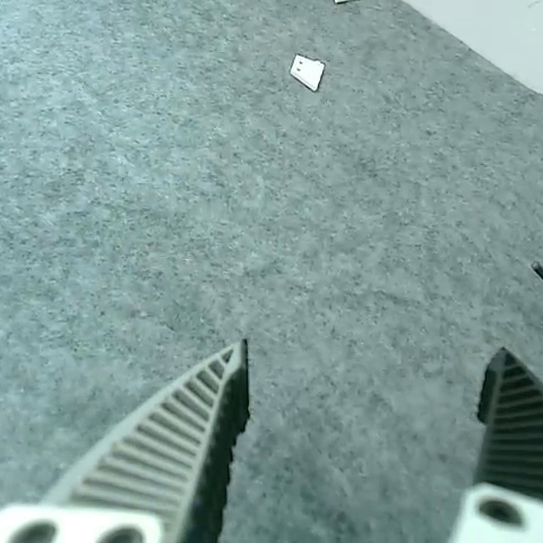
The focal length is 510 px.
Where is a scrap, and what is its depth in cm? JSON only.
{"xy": [307, 74], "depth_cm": 27.5}
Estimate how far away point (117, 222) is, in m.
0.199
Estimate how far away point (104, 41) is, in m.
0.244
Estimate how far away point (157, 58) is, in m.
0.249
